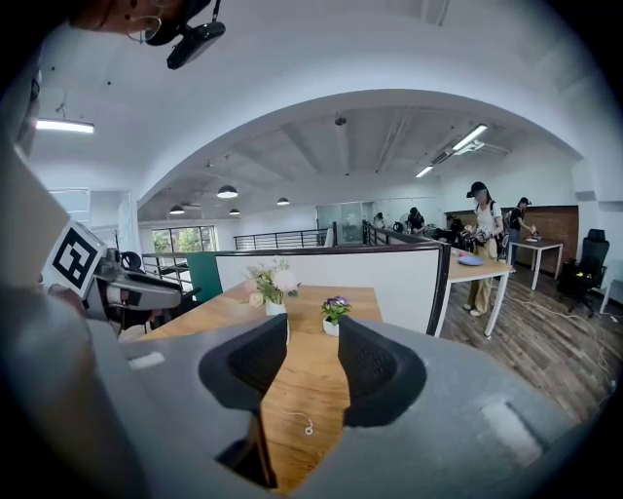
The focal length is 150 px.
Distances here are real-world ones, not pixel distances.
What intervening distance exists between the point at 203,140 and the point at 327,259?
68.75 inches

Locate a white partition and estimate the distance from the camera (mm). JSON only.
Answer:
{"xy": [389, 284], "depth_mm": 856}

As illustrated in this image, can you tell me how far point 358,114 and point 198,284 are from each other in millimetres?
4054

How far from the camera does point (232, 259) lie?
118.9cm

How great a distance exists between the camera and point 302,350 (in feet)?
1.448

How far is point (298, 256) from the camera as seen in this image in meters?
1.001

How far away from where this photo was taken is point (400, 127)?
258.8 centimetres

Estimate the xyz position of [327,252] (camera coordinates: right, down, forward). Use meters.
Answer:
(0.106, 0.052, 0.948)

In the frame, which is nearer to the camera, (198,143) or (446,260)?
(446,260)

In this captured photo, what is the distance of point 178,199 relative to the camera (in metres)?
4.236

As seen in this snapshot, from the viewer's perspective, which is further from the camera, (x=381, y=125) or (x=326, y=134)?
(x=326, y=134)

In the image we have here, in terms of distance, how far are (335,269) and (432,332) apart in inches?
36.63

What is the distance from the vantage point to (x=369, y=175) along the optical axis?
5227mm

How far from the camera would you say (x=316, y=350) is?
440 millimetres

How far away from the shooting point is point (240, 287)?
999 mm

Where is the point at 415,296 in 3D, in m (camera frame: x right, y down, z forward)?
(0.678, 0.339, 0.818)

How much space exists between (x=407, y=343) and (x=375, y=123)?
161.78 inches

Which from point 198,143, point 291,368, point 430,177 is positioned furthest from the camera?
point 430,177

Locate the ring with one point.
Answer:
(309, 430)
